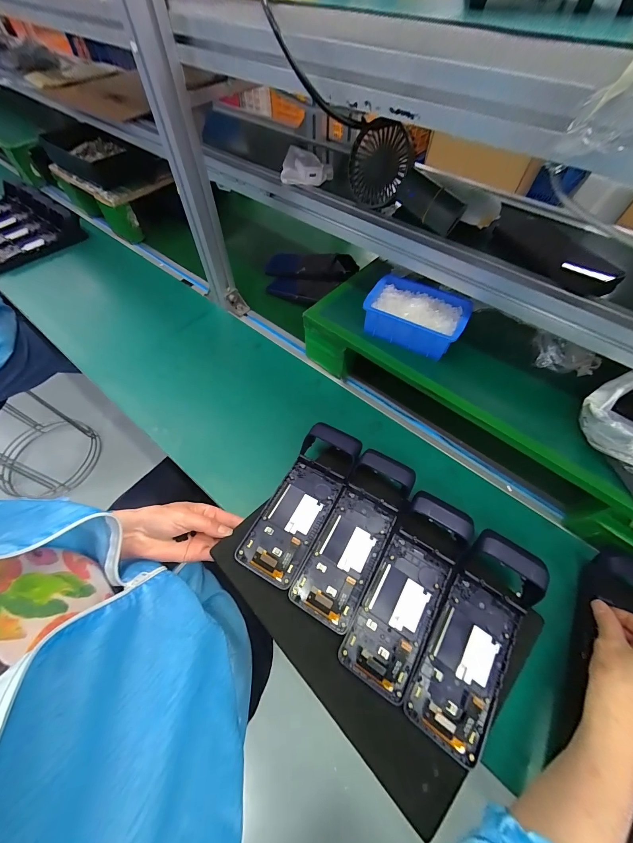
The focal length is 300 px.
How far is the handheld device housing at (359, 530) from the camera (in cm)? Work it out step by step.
Edge pixels: (393, 459), (313, 618)
Real span ≈ 23.8 cm
Span in pixels = √((393 − 313)² + (618 − 459)²) = 178 px
Depth = focal length × real span / span in pixels = 300 × 23.8 / 178 = 40.1 cm
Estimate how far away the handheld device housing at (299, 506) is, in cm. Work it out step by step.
Edge pixels: (344, 432), (257, 575)
Real span ≈ 23.6 cm
Span in pixels = √((344 − 257)² + (575 − 432)²) = 167 px
Depth = focal length × real span / span in pixels = 300 × 23.6 / 167 = 42.4 cm
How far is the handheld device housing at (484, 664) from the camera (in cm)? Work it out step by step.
Edge pixels: (523, 548), (432, 740)
Real span ≈ 23.9 cm
Span in pixels = √((523 − 432)² + (740 − 548)²) = 212 px
Depth = focal length × real span / span in pixels = 300 × 23.9 / 212 = 33.8 cm
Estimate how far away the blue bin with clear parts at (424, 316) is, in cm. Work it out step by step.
Edge pixels: (365, 298), (462, 333)
Real span ≈ 16.1 cm
Span in pixels = √((462 − 365)² + (333 − 298)²) = 103 px
Depth = focal length × real span / span in pixels = 300 × 16.1 / 103 = 46.9 cm
